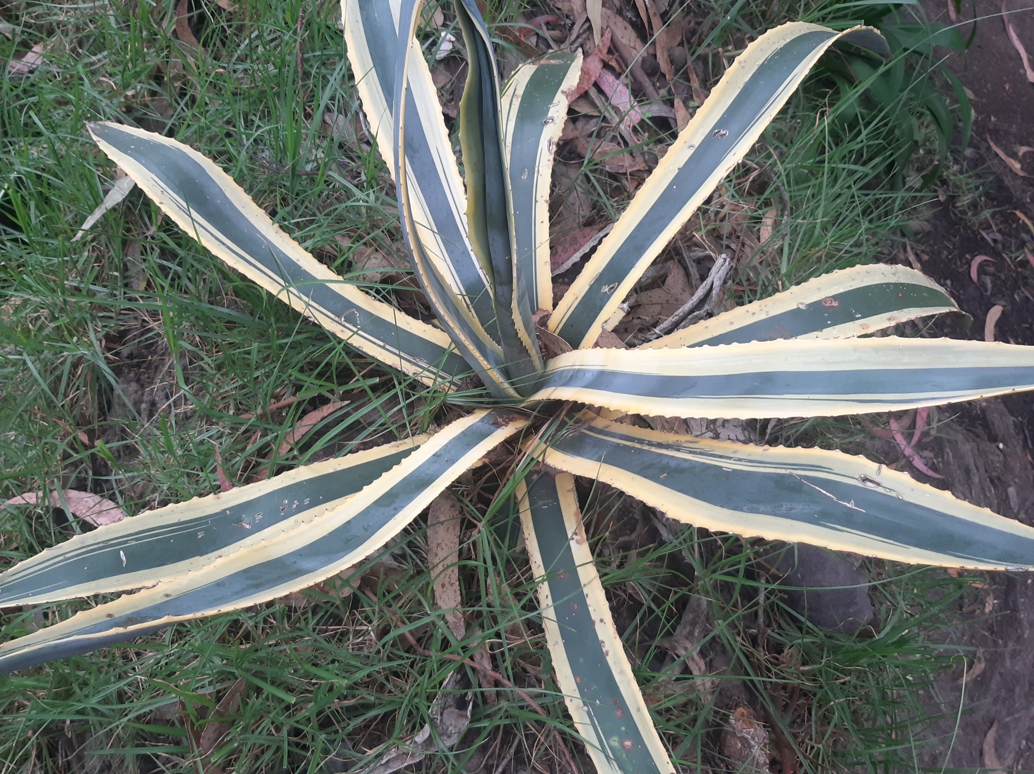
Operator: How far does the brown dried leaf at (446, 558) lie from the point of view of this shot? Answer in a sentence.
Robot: The distance between the lens and the brown dried leaf at (446, 558) is 71.4 centimetres.
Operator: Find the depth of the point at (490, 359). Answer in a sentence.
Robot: Looking through the camera, the point at (490, 359) is about 68.2 centimetres away.
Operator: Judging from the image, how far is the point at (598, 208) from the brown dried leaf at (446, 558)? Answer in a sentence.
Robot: The straight-line distance between the point at (598, 208) and the brown dried leaf at (446, 558) is 42.9 centimetres.
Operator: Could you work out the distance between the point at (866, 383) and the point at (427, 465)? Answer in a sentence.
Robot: The vector from the point at (866, 383) to the point at (427, 465) has a length of 32.5 centimetres.
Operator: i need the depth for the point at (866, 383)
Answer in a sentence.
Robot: The camera's distance to the point at (866, 383) comes out to 57.0 centimetres.
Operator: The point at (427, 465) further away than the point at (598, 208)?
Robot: No
